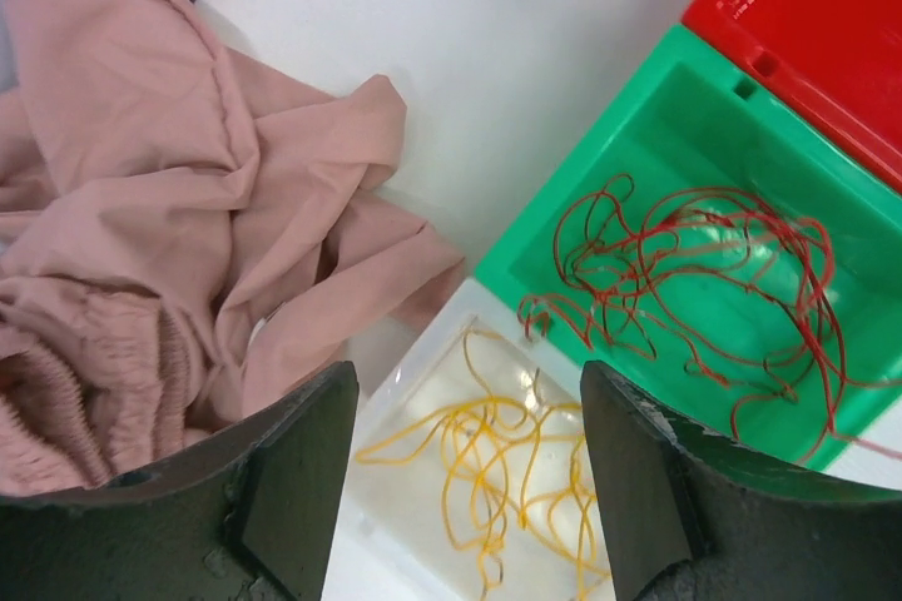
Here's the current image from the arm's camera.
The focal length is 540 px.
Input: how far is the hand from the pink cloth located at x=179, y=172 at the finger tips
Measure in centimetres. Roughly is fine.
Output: 19 cm from the fingertips.
